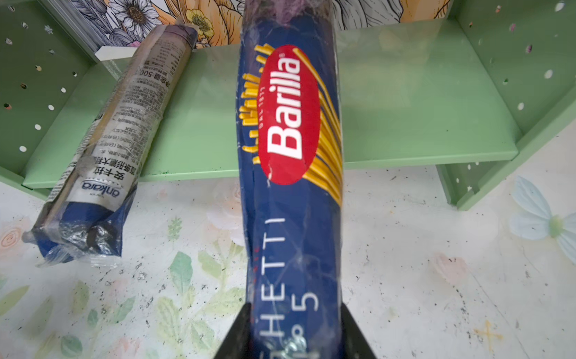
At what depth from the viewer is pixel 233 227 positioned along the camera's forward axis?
333 mm

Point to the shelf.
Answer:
[418, 107]

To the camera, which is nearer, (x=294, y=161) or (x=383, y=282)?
(x=294, y=161)

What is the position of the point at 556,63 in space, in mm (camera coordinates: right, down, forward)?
(192, -78, 163)

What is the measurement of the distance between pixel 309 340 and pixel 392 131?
0.20m

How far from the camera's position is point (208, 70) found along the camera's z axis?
0.994 feet

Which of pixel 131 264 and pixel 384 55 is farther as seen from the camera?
pixel 131 264

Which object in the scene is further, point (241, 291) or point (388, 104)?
point (241, 291)

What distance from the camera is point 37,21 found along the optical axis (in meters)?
0.29

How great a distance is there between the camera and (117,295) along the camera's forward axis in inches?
12.29

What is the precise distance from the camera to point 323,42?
109 millimetres

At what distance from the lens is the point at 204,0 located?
1.638ft

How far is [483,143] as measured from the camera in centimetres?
19.8

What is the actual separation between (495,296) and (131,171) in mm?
392

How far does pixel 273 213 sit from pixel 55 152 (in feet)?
1.06

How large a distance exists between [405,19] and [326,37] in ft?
1.38

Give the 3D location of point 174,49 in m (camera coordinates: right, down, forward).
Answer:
(-0.136, -0.146, 0.287)

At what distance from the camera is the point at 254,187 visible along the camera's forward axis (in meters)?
0.09
